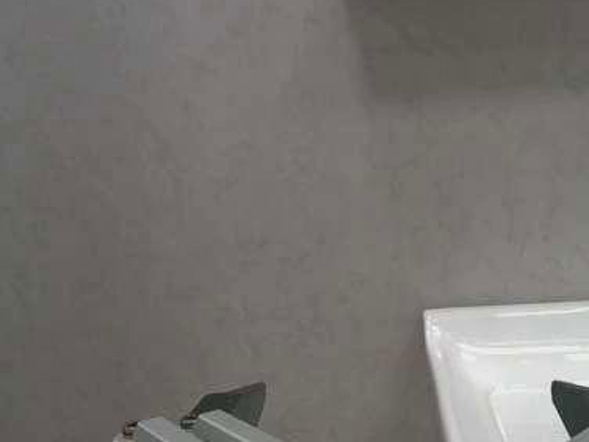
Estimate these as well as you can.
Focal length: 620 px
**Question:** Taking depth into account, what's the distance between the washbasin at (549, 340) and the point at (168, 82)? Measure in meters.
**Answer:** 0.510

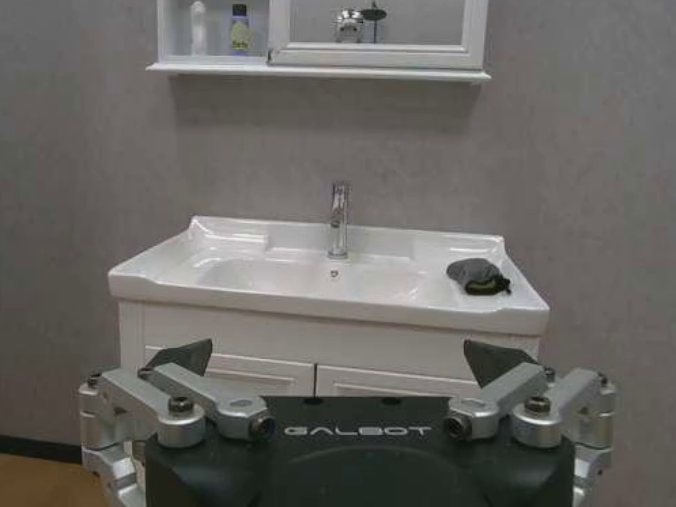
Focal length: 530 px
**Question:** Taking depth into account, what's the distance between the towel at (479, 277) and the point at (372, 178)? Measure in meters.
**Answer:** 0.408

